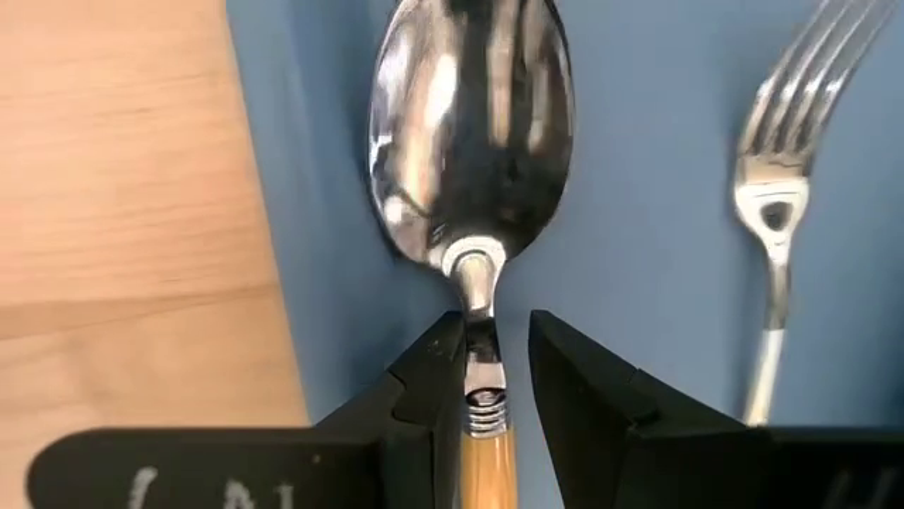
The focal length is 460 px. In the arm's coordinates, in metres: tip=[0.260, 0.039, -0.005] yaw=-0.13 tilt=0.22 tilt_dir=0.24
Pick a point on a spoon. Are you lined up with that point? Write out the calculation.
Spoon: at (472, 101)
Spot straight below the gripper: (498, 338)
Offset right in the picture: about -0.007 m
Offset up in the picture: about 0.054 m
Picture right, in the arm's axes = (cos(yaw), sin(yaw)) = (cos(-0.13), sin(-0.13)) = (0.992, -0.130)
Picture up, in the arm's axes = (-sin(yaw), cos(yaw)) = (0.130, 0.992)
Move = offset right * picture right + offset up * picture up = -0.007 * (0.992, -0.130) + 0.054 * (0.130, 0.992) = (0.000, 0.054) m
New position = tip + move = (0.260, 0.039) + (0.000, 0.054) = (0.260, 0.093) m
Length of the move = sqrt(0.000^2 + 0.054^2) = 0.054 m
Lined up (within 0.02 m)? 0.054 >= 0.02, so no
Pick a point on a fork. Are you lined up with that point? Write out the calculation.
Fork: at (798, 92)
Spot straight below the gripper: (498, 338)
Offset right in the picture: about 0.071 m
Offset up in the picture: about 0.057 m
Picture right, in the arm's axes = (cos(yaw), sin(yaw)) = (cos(-0.13), sin(-0.13)) = (0.992, -0.130)
Picture up, in the arm's axes = (-sin(yaw), cos(yaw)) = (0.130, 0.992)
Move = offset right * picture right + offset up * picture up = 0.071 * (0.992, -0.130) + 0.057 * (0.130, 0.992) = (0.078, 0.047) m
New position = tip + move = (0.260, 0.039) + (0.078, 0.047) = (0.338, 0.086) m
Length of the move = sqrt(0.078^2 + 0.047^2) = 0.091 m
Lined up (within 0.02 m)? 0.091 >= 0.02, so no
